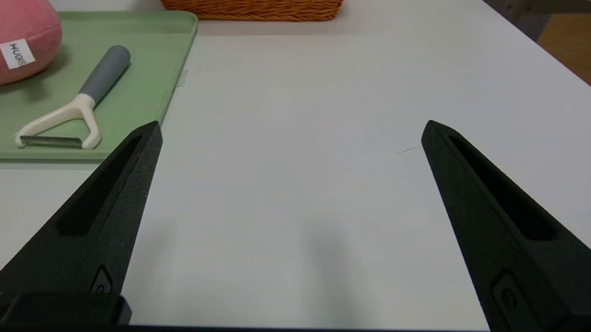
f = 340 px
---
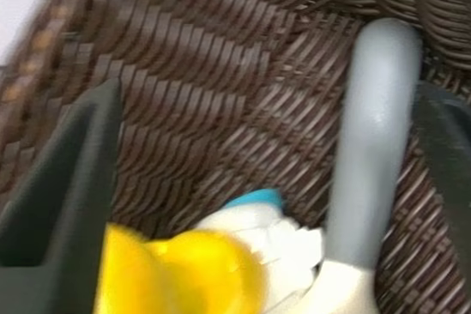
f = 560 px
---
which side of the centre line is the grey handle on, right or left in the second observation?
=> Right
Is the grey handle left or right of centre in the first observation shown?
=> Left
